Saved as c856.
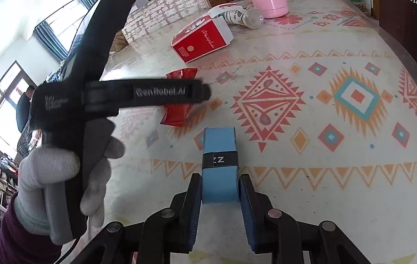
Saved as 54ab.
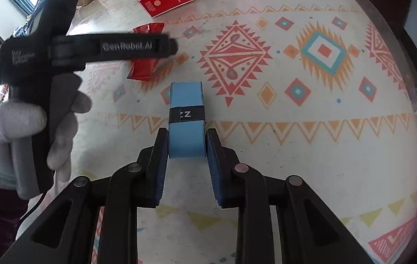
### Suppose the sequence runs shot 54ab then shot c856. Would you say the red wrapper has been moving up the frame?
no

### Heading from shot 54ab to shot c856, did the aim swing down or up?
up

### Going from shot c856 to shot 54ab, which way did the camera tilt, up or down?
down

